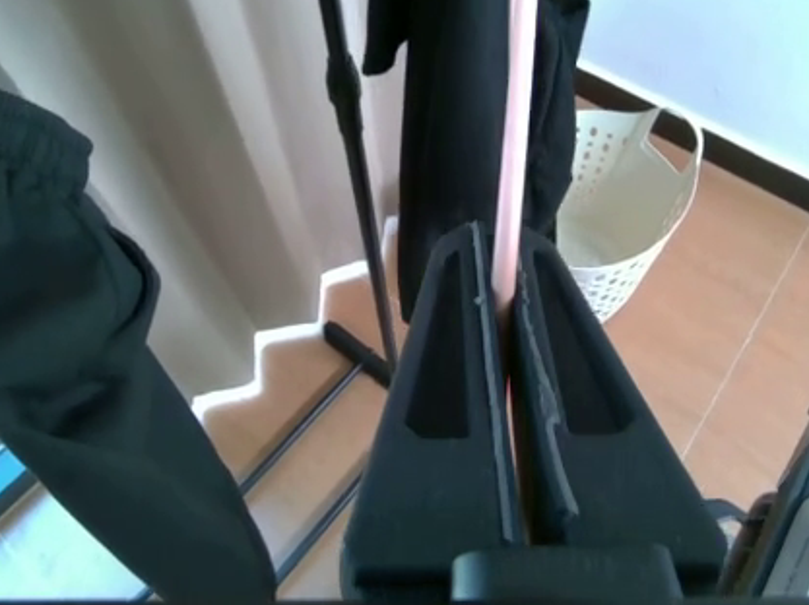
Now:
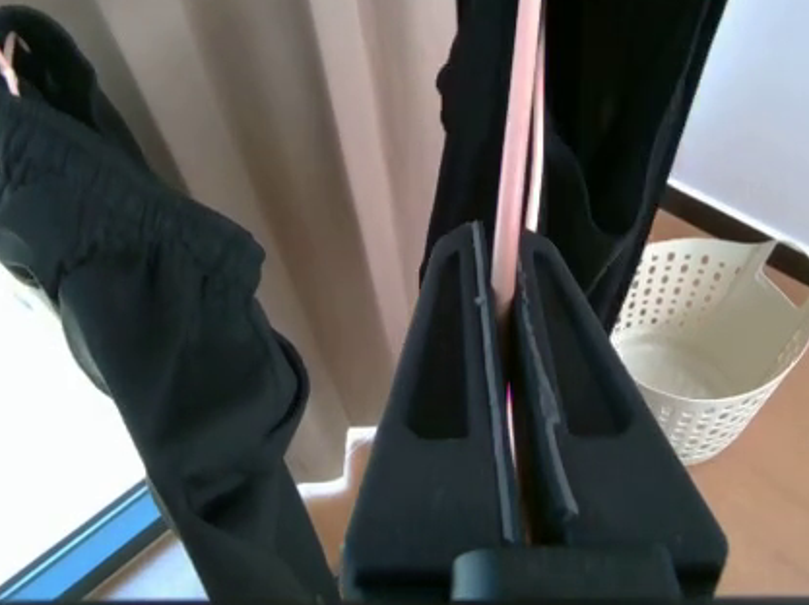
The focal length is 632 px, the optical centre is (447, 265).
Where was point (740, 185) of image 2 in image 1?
[625, 54]
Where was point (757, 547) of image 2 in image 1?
[646, 396]
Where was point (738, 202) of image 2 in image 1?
[623, 72]
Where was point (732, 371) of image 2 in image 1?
[621, 238]
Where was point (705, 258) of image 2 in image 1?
[593, 130]
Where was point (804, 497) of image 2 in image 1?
[686, 348]
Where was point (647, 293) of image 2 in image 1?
hidden
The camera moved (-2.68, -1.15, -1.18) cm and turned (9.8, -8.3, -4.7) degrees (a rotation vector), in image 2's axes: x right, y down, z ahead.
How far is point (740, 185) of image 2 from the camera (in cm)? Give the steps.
In image 1: (625, 54)
Lens distortion: small
Without the rotation = (625, 54) rotated by (-9.8, 8.3, 4.7) degrees = (732, 180)
Shift in x = 732 − 740 = -8 px, too small to triangulate
Estimated depth ≈ 150.4 cm
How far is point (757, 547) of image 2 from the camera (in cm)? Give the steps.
In image 1: (646, 396)
Lens distortion: small
Without the rotation = (646, 396) rotated by (-9.8, 8.3, 4.7) degrees = (749, 548)
Shift in x = 749 − 757 = -8 px, too small to triangulate
Estimated depth ≈ 113.1 cm
